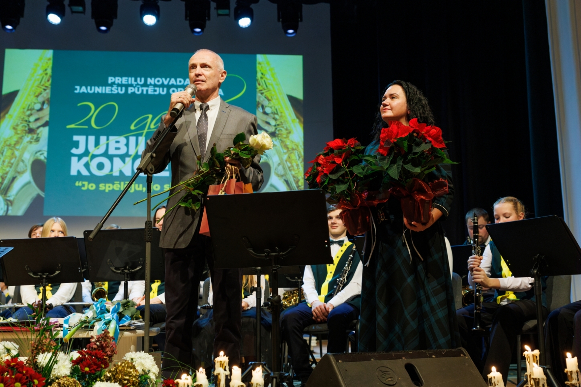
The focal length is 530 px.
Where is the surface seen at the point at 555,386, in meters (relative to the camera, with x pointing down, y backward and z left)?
(0.93, -2.55, -1.27)

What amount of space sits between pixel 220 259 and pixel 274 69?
4.42 meters

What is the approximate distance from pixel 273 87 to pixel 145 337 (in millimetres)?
4530

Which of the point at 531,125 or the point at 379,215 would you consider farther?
the point at 531,125

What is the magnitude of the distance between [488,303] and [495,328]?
44 centimetres

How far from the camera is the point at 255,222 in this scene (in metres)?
2.26

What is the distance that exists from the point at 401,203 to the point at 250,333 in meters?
2.57

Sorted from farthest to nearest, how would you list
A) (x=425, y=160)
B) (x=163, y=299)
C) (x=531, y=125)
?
(x=531, y=125)
(x=163, y=299)
(x=425, y=160)

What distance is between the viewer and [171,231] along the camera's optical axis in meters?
2.50

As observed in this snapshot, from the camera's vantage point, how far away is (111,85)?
609 cm

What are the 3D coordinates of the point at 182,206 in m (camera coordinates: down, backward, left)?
(0.06, -2.56, 0.52)

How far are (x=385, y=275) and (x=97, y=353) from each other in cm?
127

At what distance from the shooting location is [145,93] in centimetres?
613

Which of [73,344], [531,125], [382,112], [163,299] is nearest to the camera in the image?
[382,112]

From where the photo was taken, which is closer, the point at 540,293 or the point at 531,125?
the point at 540,293

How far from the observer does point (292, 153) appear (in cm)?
618

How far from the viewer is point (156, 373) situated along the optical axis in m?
1.57

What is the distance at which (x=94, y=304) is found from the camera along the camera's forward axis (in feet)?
10.0

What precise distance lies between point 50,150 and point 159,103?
1305mm

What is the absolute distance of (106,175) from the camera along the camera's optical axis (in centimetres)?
590

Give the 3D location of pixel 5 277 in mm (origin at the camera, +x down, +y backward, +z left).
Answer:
(601, -3797, 2033)

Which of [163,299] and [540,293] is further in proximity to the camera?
[163,299]

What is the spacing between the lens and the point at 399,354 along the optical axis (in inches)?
75.9
